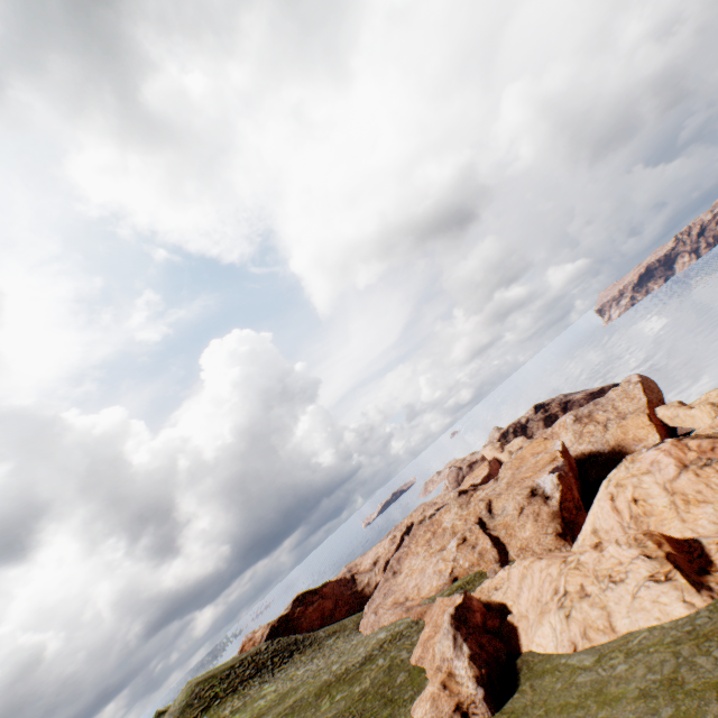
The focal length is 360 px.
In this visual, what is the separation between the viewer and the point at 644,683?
493 inches

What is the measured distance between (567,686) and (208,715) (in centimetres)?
4260

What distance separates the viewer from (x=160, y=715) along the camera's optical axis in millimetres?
57750

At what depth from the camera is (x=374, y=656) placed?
30.8 metres

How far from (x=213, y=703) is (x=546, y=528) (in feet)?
137

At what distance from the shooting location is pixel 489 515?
4772 centimetres

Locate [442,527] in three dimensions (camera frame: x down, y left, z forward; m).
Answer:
(29.56, -14.63, 62.84)

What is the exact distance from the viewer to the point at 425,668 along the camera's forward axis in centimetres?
2452

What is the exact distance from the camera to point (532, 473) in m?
51.5

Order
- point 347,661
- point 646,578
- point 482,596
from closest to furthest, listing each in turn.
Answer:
1. point 646,578
2. point 482,596
3. point 347,661

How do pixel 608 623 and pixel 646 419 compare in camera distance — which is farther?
pixel 646 419

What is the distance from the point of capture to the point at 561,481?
39.5 meters

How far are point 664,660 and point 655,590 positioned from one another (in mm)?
4486

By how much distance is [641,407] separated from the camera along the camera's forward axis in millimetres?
56125

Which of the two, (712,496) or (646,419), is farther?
(646,419)

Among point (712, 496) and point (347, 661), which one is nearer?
point (712, 496)

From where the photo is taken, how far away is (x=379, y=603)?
47219 millimetres

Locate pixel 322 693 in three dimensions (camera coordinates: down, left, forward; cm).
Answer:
(2656, 289, 2847)

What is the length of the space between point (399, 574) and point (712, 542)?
4441 cm

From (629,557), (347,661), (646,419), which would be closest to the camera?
(629,557)

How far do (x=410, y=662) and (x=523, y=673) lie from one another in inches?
410

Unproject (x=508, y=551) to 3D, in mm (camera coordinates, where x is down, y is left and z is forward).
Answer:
(21119, -16440, 39406)

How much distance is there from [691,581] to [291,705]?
30106 millimetres
